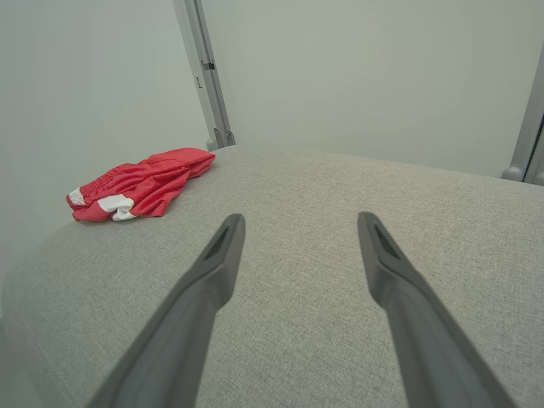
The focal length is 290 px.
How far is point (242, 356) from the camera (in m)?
0.226
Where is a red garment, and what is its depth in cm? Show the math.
Location: (135, 190)
Endpoints: (74, 211), (208, 168)
Apparent size = sqrt((208 - 74)^2 + (211 - 168)^2) = 141 px
Physical size: about 23.1 cm
Depth = focal length * physical size / apparent size = 290 * 23.1 / 141 = 47.5 cm
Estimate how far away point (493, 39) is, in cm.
58.4
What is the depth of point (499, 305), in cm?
22.3
